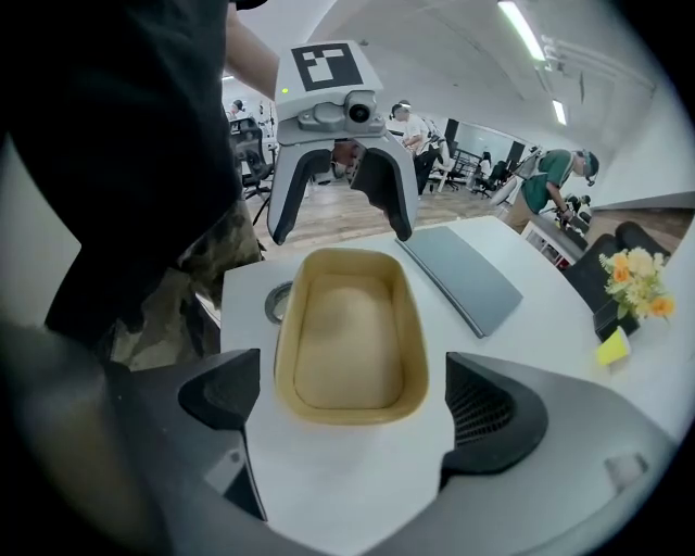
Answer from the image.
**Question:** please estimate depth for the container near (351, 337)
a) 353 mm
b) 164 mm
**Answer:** b) 164 mm

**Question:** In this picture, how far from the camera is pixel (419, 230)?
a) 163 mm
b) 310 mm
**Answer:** b) 310 mm

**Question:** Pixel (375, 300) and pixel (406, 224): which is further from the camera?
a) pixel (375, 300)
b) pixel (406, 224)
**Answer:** a) pixel (375, 300)

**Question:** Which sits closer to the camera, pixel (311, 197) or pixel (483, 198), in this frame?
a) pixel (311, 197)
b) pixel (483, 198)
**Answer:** a) pixel (311, 197)

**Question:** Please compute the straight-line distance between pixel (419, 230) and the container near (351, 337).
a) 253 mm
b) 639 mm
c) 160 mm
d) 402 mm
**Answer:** a) 253 mm

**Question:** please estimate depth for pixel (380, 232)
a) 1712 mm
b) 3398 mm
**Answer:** a) 1712 mm

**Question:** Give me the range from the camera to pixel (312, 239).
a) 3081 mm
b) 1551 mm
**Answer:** b) 1551 mm

